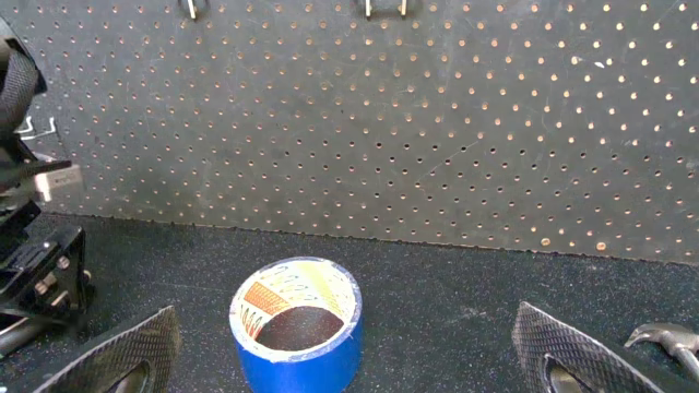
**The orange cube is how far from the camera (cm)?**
Orange cube not visible

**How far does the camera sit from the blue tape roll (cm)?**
29

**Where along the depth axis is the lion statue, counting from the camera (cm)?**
Not in frame

